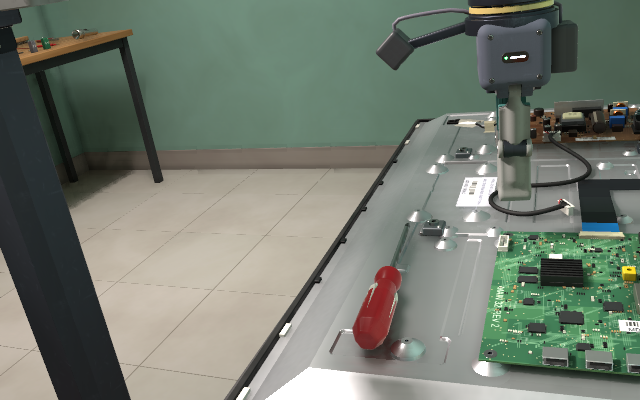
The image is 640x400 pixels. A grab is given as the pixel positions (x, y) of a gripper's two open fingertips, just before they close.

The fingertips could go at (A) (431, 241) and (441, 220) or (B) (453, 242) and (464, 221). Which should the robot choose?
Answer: A

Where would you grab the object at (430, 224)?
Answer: [[423, 245], [451, 217]]

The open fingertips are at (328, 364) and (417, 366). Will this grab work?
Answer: No

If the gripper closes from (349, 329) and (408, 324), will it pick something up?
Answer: Yes

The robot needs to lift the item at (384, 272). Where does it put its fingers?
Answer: [[355, 312], [410, 316]]

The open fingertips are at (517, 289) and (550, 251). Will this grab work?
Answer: No

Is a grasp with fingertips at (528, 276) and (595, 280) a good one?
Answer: Yes

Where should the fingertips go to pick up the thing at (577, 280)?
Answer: [[525, 273], [599, 276]]

